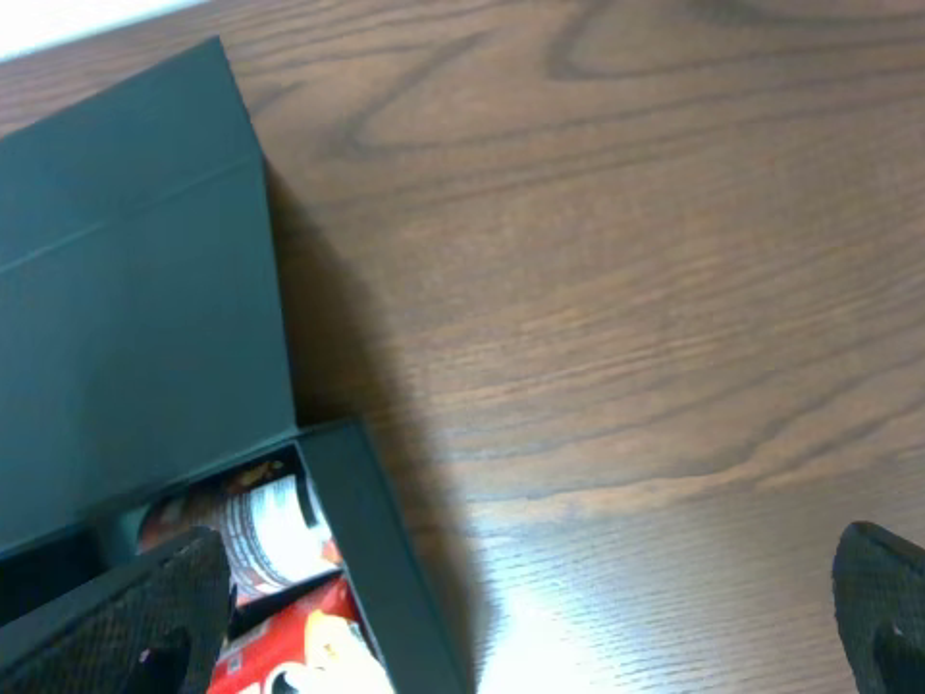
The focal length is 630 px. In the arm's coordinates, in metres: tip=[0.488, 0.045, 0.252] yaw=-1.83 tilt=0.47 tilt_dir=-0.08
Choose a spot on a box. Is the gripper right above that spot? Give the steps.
Box: at (128, 388)
Spot straight below the gripper: (566, 423)
Offset right in the picture ≈ -0.224 m
Offset up in the picture ≈ 0.018 m
Picture right, in the arm's axes = (cos(yaw), sin(yaw)) = (cos(-1.83), sin(-1.83)) = (-0.256, -0.967)
Picture up, in the arm's axes = (-sin(yaw), cos(yaw)) = (0.967, -0.256)
Move = offset right × picture right + offset up × picture up = -0.224 × (-0.256, -0.967) + 0.018 × (0.967, -0.256) = (0.075, 0.212) m
Goal = tip + move = (0.488, 0.045) + (0.075, 0.212) = (0.563, 0.257) m
Distance to move = √(0.075² + 0.212²) = 0.225 m
Lined up (within 0.02 m)? 0.225 ≥ 0.02, so no
